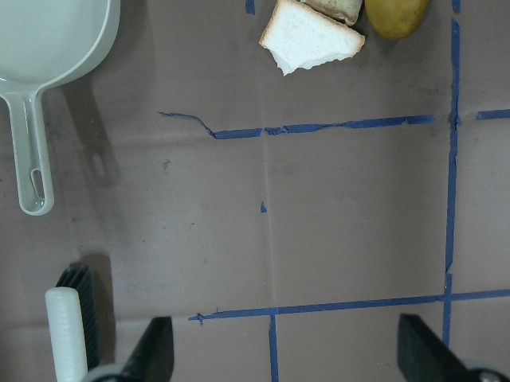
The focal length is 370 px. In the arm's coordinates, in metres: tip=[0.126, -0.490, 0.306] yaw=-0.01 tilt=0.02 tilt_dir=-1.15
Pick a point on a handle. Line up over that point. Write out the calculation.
Handle: at (25, 109)
Spot straight below the gripper: (264, 203)
Offset right in the image ≈ -0.247 m
Offset up in the image ≈ 0.118 m
Image right, in the arm's axes = (cos(yaw), sin(yaw)) = (cos(-0.01), sin(-0.01)) = (1.000, -0.010)
Image up, in the arm's axes = (-sin(yaw), cos(yaw)) = (0.010, 1.000)
Move = offset right × image right + offset up × image up = -0.247 × (1.000, -0.010) + 0.118 × (0.010, 1.000) = (-0.246, 0.120) m
New position = tip + move = (0.126, -0.490) + (-0.246, 0.120) = (-0.120, -0.370) m
Distance to move = √((-0.246)² + 0.120²) = 0.274 m
Lined up before the move (within 0.02 m)? 0.274 ≥ 0.02, so no
